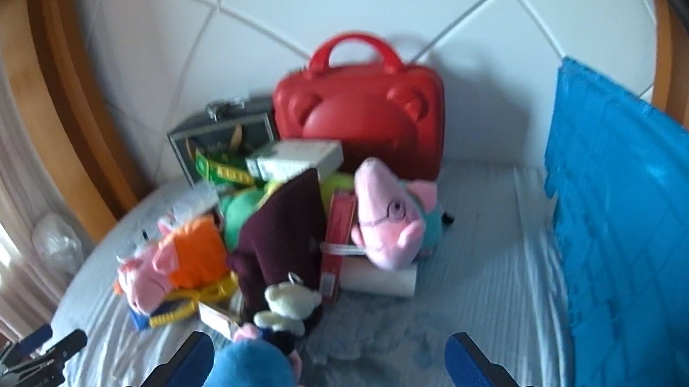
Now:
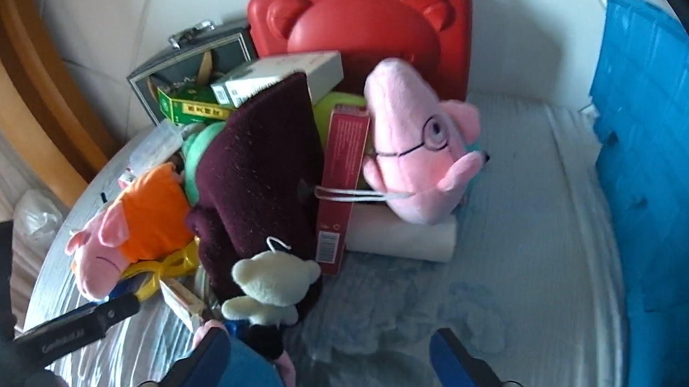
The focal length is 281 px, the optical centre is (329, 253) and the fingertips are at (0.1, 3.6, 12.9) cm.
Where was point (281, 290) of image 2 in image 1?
[295, 307]
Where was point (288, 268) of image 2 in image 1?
[301, 294]
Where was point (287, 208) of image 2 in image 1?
[302, 256]
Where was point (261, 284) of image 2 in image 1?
[283, 302]
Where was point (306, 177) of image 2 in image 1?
[314, 237]
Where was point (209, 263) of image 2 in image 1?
[245, 288]
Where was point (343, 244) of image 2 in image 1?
[337, 282]
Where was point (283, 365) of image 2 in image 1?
[294, 359]
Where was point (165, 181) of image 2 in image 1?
[209, 230]
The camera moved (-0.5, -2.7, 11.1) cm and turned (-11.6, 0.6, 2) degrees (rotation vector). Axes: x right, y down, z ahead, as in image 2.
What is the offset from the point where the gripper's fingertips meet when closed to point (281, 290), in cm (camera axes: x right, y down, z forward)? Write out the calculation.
In image 1: (295, 307)
Lens distortion: small
Without the rotation = (295, 307) rotated by (11.6, -0.6, -2) degrees = (294, 251)
Disparity in y = 251 - 290 = -39 px
Pixels from centre = 251 - 253 = -2 px
Depth = (focal length * move down - pixels from centre * move ahead) / disparity = (281 * (-2.7) - (-2) * 11.1) / (-39) = (-758.7 - (-22.2)) / (-39) = -736.5 / (-39) = 18.9 cm
Right of the camera = (x - centre x) * depth / focal length = (281 - 329) * 18.9 / 281 = -3.2 cm
Down from the camera = (y - centre y) * depth / focal length = (290 - 253) * 18.9 / 281 = 2.5 cm
From the fingertips = (right, down, depth) - fingertips = (-3.2, 2.5, 18.9) - (0.1, 3.6, 12.9) = (-3.3, -1.1, 6.0) cm
Would closing now pinch that exact spot? no
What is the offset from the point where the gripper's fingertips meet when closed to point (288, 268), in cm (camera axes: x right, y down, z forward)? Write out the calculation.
In image 1: (301, 294)
Lens distortion: small
Without the rotation = (301, 294) rotated by (11.6, -0.6, -2) degrees = (299, 238)
Disparity in y = 238 - 268 = -30 px
Pixels from centre = 238 - 253 = -15 px
Depth = (focal length * move down - pixels from centre * move ahead) / disparity = (281 * (-2.7) - (-15) * 11.1) / (-30) = (-758.7 - (-166.5)) / (-30) = -592.2 / (-30) = 19.7 cm
Right of the camera = (x - centre x) * depth / focal length = (288 - 329) * 19.7 / 281 = -2.9 cm
Down from the camera = (y - centre y) * depth / focal length = (268 - 253) * 19.7 / 281 = 1.1 cm
From the fingertips = (right, down, depth) - fingertips = (-2.9, 1.1, 19.7) - (0.1, 3.6, 12.9) = (-3.0, -2.5, 6.8) cm
Would closing now pinch that exact spot? no
